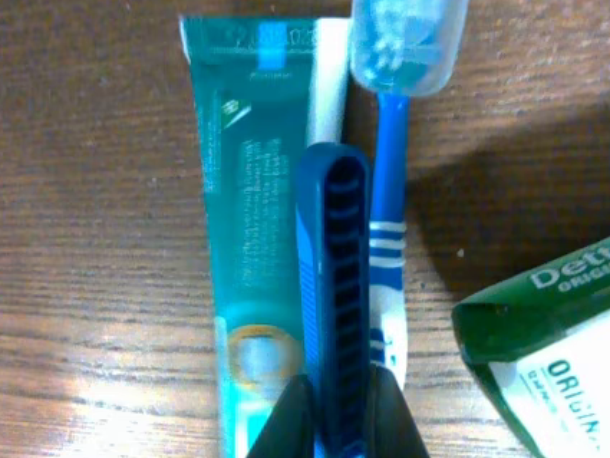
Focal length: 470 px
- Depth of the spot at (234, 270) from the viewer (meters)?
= 0.100
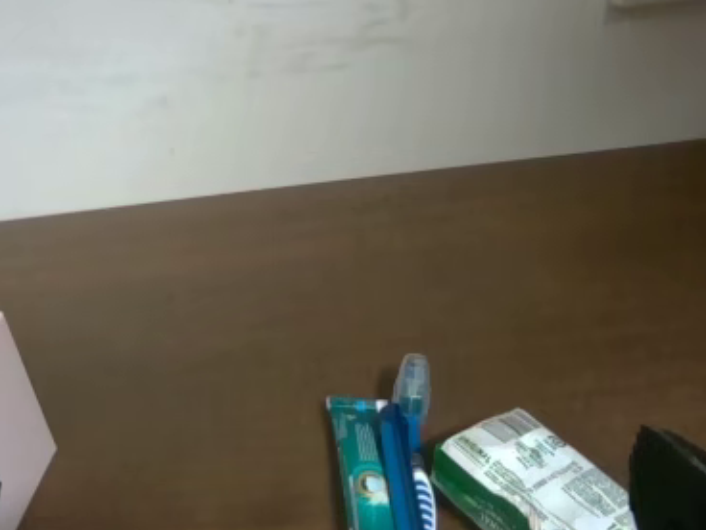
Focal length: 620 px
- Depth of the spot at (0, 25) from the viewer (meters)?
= 0.504
